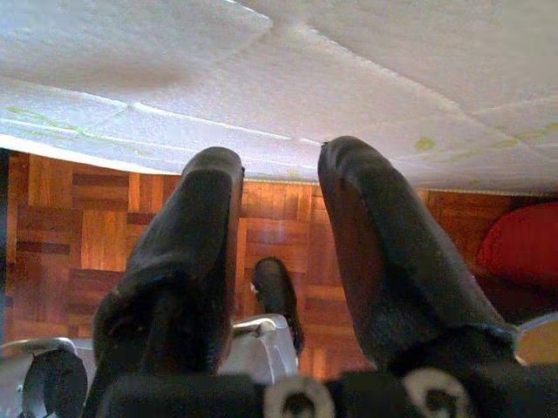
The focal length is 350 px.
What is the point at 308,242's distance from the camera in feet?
2.317

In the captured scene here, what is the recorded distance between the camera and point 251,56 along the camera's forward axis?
0.118 metres

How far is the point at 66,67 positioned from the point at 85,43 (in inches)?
1.11

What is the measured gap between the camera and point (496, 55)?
11.1cm

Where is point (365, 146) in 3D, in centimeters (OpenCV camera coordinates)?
(2.5, -1.7, 10.1)

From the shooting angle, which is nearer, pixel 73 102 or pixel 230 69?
pixel 230 69

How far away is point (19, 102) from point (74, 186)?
650 millimetres

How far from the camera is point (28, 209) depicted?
782 millimetres

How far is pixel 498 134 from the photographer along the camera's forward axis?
0.672ft

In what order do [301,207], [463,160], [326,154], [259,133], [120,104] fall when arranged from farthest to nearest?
1. [301,207]
2. [463,160]
3. [259,133]
4. [120,104]
5. [326,154]

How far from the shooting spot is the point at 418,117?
0.179 meters

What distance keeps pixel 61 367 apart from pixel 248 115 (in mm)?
303

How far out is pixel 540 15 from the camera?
91mm

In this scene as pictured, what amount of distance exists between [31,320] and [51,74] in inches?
33.77

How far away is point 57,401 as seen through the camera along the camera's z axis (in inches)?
12.19

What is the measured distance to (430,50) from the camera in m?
0.109

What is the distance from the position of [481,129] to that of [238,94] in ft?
0.443

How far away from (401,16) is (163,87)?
0.339 ft

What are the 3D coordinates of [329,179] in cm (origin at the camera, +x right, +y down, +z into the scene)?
(1.5, -0.7, 10.5)

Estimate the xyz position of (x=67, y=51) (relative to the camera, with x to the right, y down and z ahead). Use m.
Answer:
(-0.072, -0.052, 0.119)

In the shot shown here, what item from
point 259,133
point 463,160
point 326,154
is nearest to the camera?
point 326,154

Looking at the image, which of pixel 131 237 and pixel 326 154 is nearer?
pixel 326 154

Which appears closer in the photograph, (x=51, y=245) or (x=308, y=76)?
(x=308, y=76)
